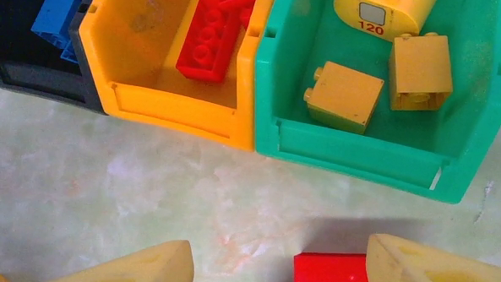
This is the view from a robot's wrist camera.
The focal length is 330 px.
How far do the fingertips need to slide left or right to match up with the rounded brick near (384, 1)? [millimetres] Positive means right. +70
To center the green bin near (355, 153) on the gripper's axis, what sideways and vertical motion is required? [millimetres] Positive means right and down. +45, +21
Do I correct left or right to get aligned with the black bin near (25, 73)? left
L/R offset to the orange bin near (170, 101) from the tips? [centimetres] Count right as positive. -7.0
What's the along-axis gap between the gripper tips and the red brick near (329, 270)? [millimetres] 60
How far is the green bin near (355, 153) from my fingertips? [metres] 0.105
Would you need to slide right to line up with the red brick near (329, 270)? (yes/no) yes
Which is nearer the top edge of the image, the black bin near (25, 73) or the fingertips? the black bin near (25, 73)
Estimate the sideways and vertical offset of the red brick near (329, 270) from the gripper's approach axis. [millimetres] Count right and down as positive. +30, +76
